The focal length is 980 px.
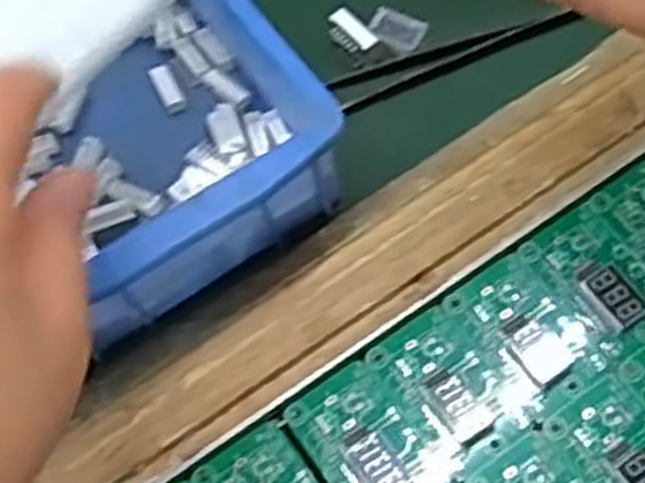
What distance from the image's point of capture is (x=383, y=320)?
37.9 cm

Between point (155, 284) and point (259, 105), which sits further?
point (259, 105)

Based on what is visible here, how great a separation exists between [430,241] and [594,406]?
0.091 metres

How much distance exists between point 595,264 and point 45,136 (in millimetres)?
227

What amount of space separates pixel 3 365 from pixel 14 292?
0.059ft

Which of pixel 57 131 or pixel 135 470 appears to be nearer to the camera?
pixel 135 470

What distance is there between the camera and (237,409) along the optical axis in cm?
37.1

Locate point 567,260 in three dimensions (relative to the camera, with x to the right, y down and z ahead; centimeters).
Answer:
(9.7, 0.7, 38.0)

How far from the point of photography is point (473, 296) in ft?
1.246

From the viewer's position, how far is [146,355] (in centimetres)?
37.9

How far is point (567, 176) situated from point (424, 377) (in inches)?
3.99

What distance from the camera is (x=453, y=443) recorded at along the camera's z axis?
35.4cm

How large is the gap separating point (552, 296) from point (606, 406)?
49mm

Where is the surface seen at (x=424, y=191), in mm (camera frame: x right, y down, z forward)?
(41, -20, 389)

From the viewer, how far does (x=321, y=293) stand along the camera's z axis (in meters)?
0.380

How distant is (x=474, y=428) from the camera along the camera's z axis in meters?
0.355

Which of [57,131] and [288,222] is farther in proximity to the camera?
[57,131]

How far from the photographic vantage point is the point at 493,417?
14.00 inches

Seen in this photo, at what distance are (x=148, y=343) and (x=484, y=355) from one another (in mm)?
126

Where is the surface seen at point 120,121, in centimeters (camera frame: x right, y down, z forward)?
(-8.0, -4.8, 41.7)

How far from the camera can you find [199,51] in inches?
16.82
